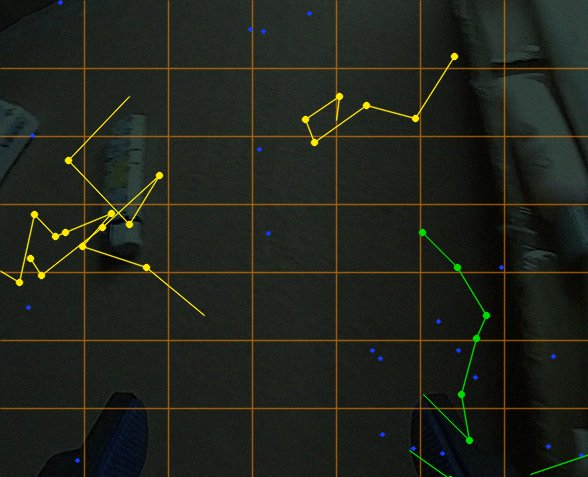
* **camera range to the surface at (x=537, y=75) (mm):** 188
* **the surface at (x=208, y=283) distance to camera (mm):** 217
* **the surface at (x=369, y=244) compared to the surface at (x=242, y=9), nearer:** surface at (x=369, y=244)
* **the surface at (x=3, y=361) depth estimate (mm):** 242
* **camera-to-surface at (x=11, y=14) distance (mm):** 436
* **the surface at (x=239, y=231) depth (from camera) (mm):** 223
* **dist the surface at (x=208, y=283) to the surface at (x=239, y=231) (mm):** 26
